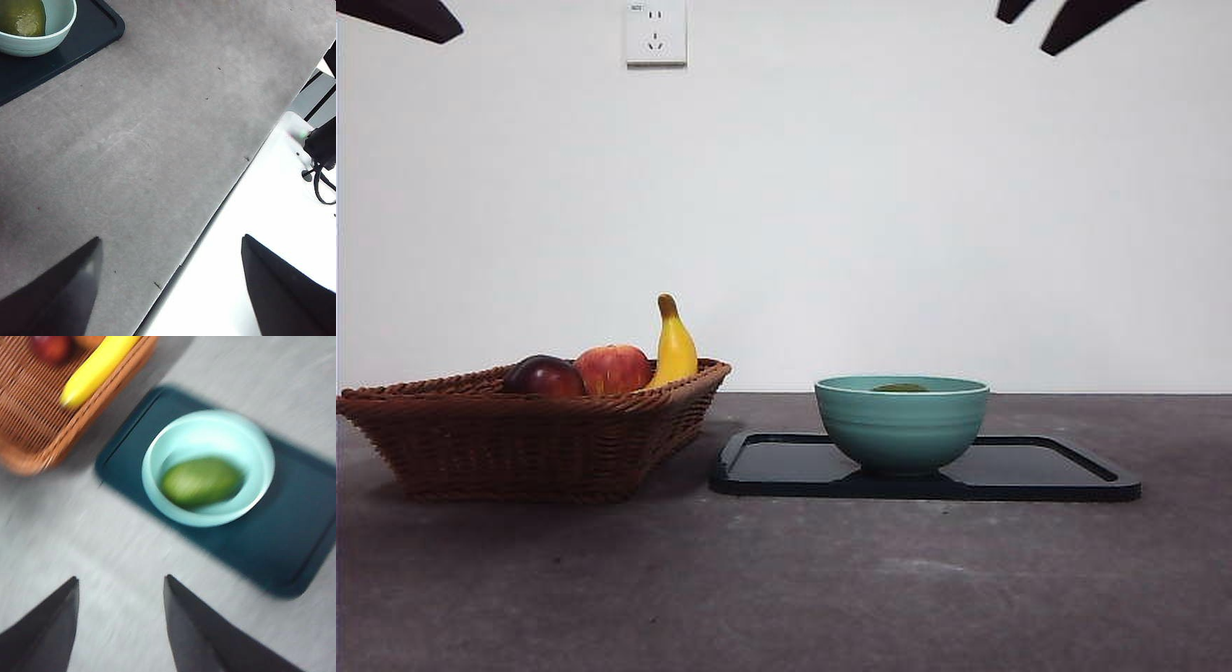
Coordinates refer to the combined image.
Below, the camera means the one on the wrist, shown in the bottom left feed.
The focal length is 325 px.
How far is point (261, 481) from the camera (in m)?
0.312
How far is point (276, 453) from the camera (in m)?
0.369
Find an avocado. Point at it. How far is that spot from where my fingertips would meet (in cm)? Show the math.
Where the fingertips would meet: pixel (122, 586), depth ≈ 12.3 cm
Avocado: pixel (201, 481), depth ≈ 32.0 cm
Ahead = object depth - fingertip depth = 32.0 - 12.3 = 19.7 cm
Right of the fingertips ≈ 7.9 cm
Down from the fingertips ≈ -5.6 cm
Total distance = √(ahead² + right² + down²) = √(19.7² + 7.9² + (-5.6)²) = 22.0 cm
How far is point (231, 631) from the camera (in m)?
0.082
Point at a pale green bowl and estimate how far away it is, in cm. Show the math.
Location: (208, 426)
Opposite edges: (163, 513), (253, 422)
Size in the image = √((253 - 163)² + (513 - 422)²) = 128 px
Physical size ≈ 12.7 cm
Distance = focal length × physical size / size in the image = 325 × 12.7 / 128 = 32.2 cm
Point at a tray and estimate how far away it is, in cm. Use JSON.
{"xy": [302, 531], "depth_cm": 33.8}
